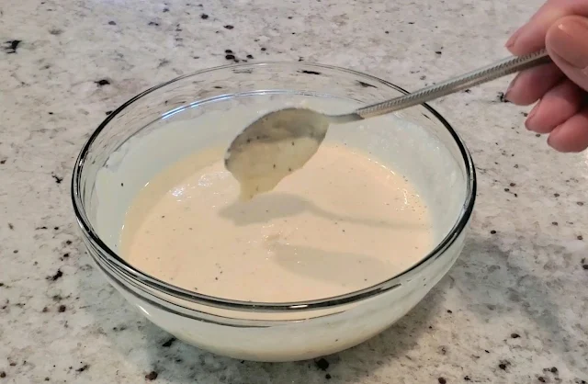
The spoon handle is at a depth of thirty-eight centimetres.
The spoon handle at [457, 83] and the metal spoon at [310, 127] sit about eight centimetres from each other.
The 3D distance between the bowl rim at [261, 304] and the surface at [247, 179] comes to eleven centimetres.
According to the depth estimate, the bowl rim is thirty-five centimetres from the camera.
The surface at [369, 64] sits fifty-eight centimetres from the camera.
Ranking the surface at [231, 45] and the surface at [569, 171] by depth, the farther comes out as the surface at [231, 45].
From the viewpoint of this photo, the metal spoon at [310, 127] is forty-four centimetres away.
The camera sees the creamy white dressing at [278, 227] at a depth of forty-six centimetres.
